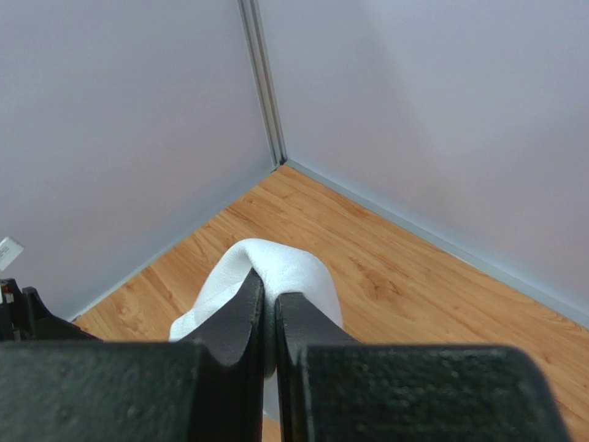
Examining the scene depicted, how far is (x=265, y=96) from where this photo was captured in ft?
3.17

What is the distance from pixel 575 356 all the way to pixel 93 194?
35.58 inches

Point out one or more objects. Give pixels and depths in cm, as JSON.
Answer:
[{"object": "white cloth", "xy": [273, 267], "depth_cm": 12.9}]

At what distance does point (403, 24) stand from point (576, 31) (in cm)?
23.0

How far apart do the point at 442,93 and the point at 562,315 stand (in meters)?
0.43

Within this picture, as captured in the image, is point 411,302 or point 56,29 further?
point 411,302

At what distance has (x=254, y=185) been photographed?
1.08 metres

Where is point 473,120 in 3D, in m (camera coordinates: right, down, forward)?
(0.277, -0.156, 0.627)

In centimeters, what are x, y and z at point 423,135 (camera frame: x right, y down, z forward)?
(22.9, -15.2, 71.5)

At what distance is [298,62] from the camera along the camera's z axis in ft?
2.72

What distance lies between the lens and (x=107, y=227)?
0.84m

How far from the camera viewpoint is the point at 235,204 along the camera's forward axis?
98.6cm

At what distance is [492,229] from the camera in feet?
2.40

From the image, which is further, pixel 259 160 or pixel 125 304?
pixel 259 160

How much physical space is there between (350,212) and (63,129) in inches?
23.80

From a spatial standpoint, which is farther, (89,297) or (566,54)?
(89,297)

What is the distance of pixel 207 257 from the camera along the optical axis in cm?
88.1

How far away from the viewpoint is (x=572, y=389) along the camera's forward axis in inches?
24.08
